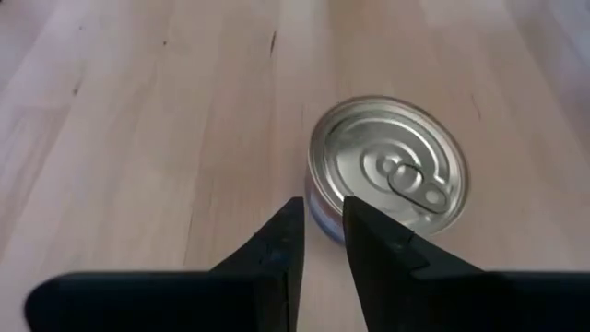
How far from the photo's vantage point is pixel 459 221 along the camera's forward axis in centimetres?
19.1

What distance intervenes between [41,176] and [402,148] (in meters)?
0.216

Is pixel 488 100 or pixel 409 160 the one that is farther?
pixel 488 100

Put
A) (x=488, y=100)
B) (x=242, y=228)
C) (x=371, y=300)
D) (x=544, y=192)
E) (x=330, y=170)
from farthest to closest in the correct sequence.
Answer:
(x=488, y=100), (x=544, y=192), (x=242, y=228), (x=330, y=170), (x=371, y=300)

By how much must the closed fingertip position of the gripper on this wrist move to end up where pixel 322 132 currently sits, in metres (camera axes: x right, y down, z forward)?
(0.004, -0.037, 0.056)

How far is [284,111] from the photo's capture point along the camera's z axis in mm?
221

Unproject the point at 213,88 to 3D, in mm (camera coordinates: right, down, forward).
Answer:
(-61, -58, 225)

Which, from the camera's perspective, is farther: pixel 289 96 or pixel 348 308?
pixel 289 96

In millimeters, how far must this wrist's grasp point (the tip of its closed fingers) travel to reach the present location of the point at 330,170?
51

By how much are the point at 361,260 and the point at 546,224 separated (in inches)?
7.22

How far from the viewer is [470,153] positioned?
0.715 feet

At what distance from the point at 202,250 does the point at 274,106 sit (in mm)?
112

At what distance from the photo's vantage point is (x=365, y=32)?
0.272 m

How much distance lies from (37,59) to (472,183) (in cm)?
33.1

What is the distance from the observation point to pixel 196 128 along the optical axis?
207 mm

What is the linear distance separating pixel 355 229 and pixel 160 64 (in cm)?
21.1

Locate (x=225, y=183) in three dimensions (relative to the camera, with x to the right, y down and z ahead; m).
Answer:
(-0.044, 0.011, 0.190)

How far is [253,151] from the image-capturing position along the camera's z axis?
0.664ft

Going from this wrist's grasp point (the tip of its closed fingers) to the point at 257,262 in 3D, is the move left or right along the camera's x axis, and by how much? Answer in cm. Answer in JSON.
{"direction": "left", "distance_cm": 1.8}

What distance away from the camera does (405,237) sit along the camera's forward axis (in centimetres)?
7.3

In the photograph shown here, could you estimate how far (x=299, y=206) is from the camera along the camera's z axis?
0.098 metres

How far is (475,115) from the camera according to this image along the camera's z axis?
0.236 meters

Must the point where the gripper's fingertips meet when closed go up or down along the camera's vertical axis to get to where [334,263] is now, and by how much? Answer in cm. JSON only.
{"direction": "down", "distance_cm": 3.7}

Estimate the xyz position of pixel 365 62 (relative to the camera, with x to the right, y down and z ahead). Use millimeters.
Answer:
(60, -88, 253)

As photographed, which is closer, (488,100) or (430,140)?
(430,140)

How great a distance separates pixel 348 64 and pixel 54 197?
226 millimetres

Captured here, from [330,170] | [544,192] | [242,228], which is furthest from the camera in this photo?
[544,192]
